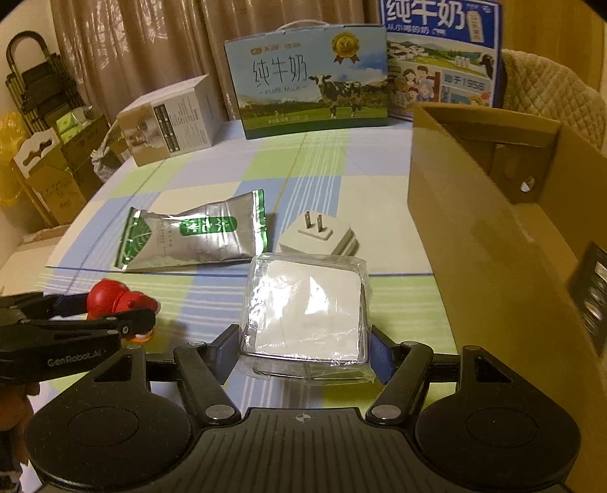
Measured from the camera, the spot at (438,304) is 8.9 inches away.
The spot at (308,371) lies at roughly 4.9 inches from the camera.
Taking depth into account, the open brown cardboard box @ (504,243) and the red figurine @ (112,300) are 10.4 inches apart.
The open brown cardboard box @ (504,243) is at a depth of 4.5 inches.
